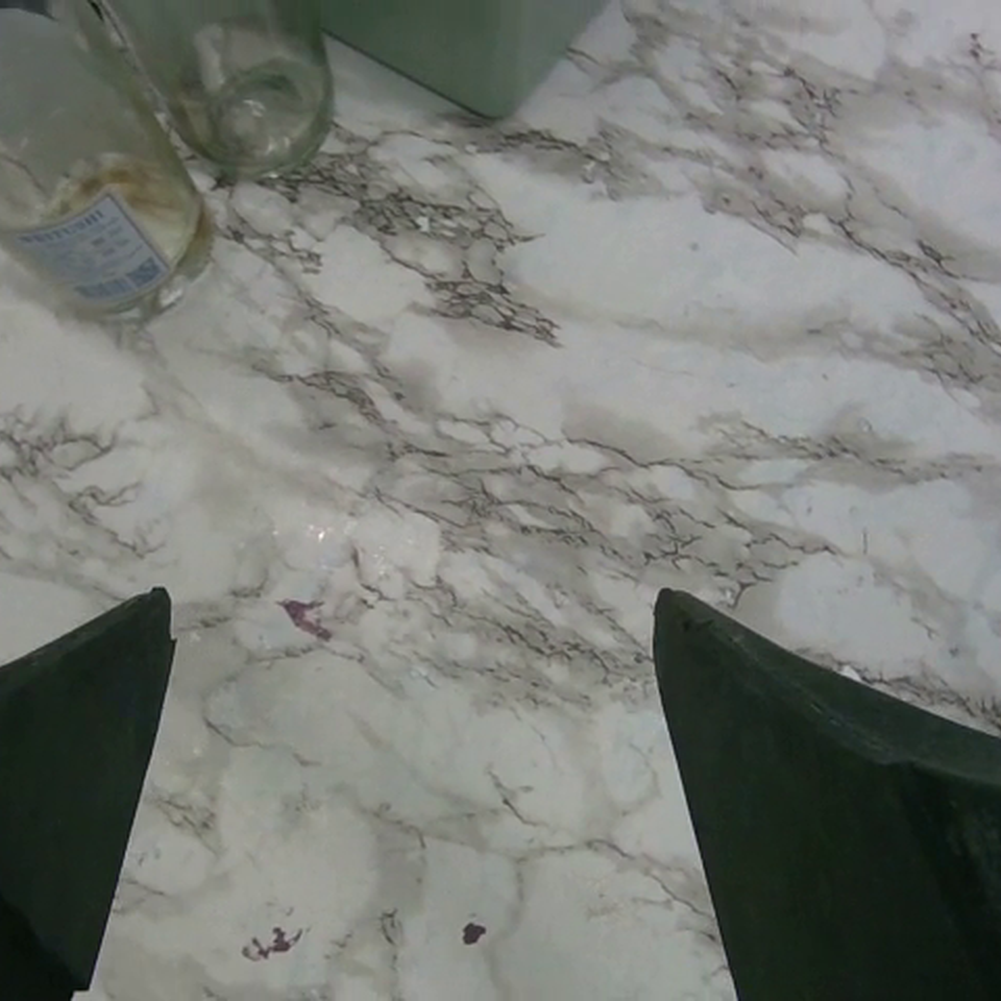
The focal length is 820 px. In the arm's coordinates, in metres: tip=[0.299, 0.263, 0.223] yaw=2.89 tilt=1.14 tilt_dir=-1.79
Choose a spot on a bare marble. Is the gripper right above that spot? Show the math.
Bare marble: at (457, 543)
Where the gripper would land: (468, 681)
Error right in the picture ≈ -0.004 m
Error up in the picture ≈ 0.060 m
Picture right, in the arm's axes = (cos(yaw), sin(yaw)) = (cos(2.89), sin(2.89)) = (-0.969, 0.249)
Picture up, in the arm's axes = (-sin(yaw), cos(yaw)) = (-0.249, -0.969)
Move = error right × picture right + error up × picture up = -0.004 × (-0.969, 0.249) + 0.060 × (-0.249, -0.969) = (-0.011, -0.059) m
New position = tip + move = (0.299, 0.263) + (-0.011, -0.059) = (0.288, 0.204) m
Distance to move = √((-0.011)² + (-0.059)²) = 0.060 m
Lined up (within 0.02 m)? 0.060 ≥ 0.02, so no
